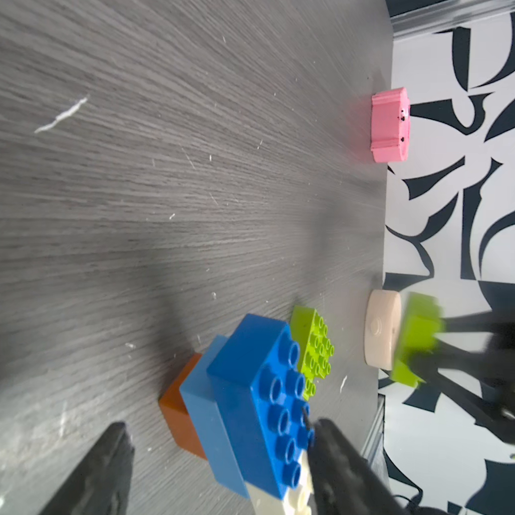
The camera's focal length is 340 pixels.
1. Which one's further back, the orange brick seen at (171, 403) or the lime-green brick seen at (421, 325)?
The lime-green brick.
2. Can the hand, opened 2 centimetres, get around the blue brick seen at (257, 381)?
No.
3. I want to know how far the blue brick seen at (257, 381) is from the camera.
11.7 centimetres.
